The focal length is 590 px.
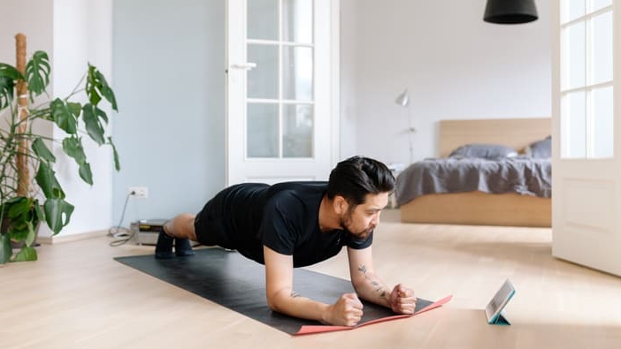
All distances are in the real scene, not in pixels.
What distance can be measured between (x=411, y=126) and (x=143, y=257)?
5133mm

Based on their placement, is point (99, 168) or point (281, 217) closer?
point (281, 217)

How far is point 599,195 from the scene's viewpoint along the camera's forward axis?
3.11 metres

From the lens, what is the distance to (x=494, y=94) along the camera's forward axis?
750cm

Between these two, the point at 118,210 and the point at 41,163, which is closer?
the point at 41,163

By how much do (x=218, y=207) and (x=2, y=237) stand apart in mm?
1342

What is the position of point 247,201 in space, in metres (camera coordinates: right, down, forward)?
(-0.25, 0.10, 2.31)

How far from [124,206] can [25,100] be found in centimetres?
110

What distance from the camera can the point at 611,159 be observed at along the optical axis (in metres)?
3.00

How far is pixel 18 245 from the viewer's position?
3673 mm

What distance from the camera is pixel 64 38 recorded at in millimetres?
4060

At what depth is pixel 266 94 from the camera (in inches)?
164

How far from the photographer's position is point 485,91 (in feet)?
24.7

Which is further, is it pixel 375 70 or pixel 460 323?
pixel 375 70

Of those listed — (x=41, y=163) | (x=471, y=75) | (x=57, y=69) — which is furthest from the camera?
(x=471, y=75)

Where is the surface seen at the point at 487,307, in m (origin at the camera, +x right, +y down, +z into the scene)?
(0.63, 0.48, 2.12)

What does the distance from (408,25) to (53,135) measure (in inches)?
205

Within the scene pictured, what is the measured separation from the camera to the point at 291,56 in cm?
421

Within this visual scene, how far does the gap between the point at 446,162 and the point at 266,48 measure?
244 cm

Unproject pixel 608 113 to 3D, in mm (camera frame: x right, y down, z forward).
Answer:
(1553, -318, 3099)

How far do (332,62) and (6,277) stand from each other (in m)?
2.50

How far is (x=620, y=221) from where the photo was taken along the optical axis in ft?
9.64

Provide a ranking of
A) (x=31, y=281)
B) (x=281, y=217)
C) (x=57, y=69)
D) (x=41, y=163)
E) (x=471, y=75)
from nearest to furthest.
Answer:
1. (x=281, y=217)
2. (x=31, y=281)
3. (x=41, y=163)
4. (x=57, y=69)
5. (x=471, y=75)
